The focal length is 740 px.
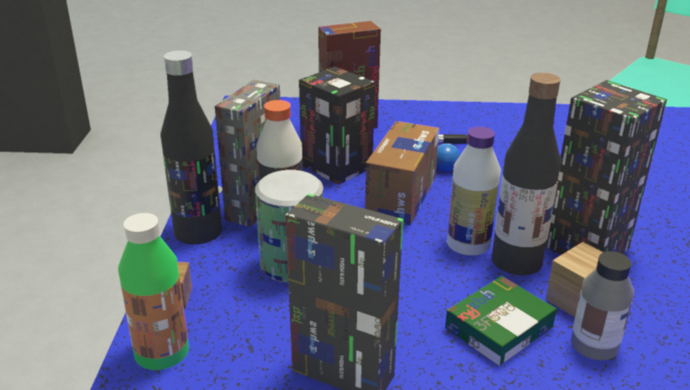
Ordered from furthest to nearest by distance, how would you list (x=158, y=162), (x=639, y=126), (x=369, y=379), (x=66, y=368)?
1. (x=158, y=162)
2. (x=66, y=368)
3. (x=639, y=126)
4. (x=369, y=379)

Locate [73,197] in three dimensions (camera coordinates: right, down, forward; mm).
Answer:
(-918, 10, 2509)

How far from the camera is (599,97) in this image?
2.632 feet

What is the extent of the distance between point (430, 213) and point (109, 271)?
4.748 ft

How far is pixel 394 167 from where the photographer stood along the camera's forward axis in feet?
2.976

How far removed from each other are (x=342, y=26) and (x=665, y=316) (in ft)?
1.967

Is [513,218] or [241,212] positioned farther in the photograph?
[241,212]

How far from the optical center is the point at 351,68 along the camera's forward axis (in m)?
1.111

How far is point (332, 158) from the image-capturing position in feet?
3.329

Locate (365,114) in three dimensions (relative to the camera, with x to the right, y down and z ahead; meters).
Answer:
(0.028, -0.110, 1.010)

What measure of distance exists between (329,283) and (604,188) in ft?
1.157

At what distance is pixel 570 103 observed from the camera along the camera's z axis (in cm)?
80.5

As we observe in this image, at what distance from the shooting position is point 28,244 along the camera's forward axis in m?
2.271

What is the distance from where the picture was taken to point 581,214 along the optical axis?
2.777ft

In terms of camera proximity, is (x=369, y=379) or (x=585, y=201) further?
(x=585, y=201)

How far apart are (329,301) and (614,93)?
0.404 meters

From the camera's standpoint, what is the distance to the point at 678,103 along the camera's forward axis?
208.8cm
